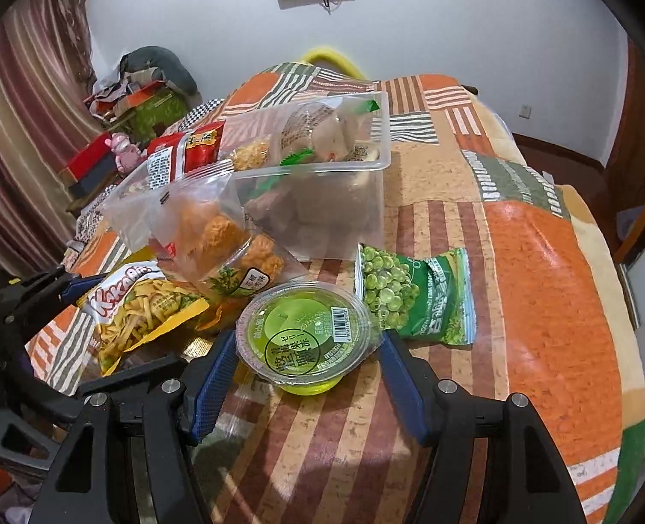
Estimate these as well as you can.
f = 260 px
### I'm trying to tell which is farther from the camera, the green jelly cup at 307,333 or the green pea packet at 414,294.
green pea packet

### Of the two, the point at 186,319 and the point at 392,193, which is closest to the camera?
point at 186,319

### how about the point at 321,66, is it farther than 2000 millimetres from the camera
no

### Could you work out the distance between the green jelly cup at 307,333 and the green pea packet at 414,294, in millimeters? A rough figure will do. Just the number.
58

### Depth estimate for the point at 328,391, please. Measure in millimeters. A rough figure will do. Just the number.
118

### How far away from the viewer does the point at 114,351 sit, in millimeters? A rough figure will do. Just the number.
96

